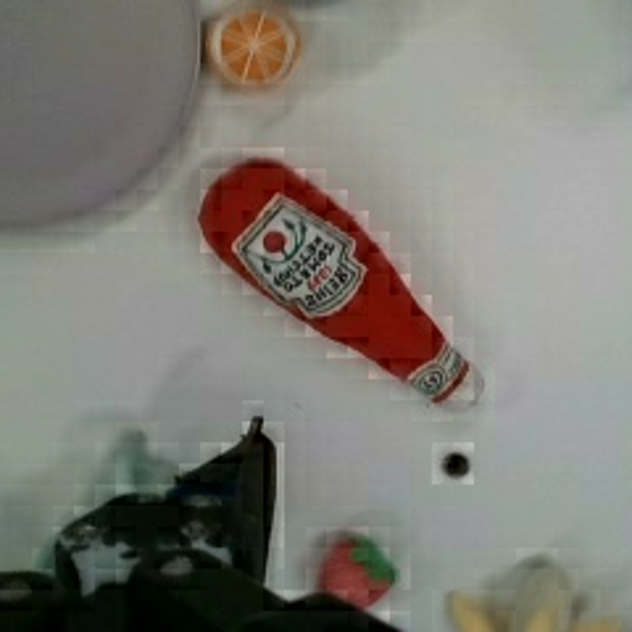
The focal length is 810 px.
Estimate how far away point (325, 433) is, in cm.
50.1
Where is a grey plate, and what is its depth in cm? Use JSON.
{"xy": [1, 106], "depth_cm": 42.8}
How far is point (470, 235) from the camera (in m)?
0.495
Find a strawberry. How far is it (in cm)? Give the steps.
Location: (359, 572)
Endpoints: (326, 555), (391, 585)
Size in pixels = √((391 − 326)² + (585 − 555)²) = 72 px
Real size ≈ 4.3 cm
Depth = focal length × real size ÷ size in pixels = 810 × 4.3 ÷ 72 = 48.4 cm
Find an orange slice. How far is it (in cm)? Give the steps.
Location: (254, 43)
Endpoints: (209, 46), (298, 46)
Size in pixels = 298 − 209 = 89 px
Real size ≈ 4.8 cm
Depth = focal length × real size ÷ size in pixels = 810 × 4.8 ÷ 89 = 43.7 cm
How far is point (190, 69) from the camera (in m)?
0.439
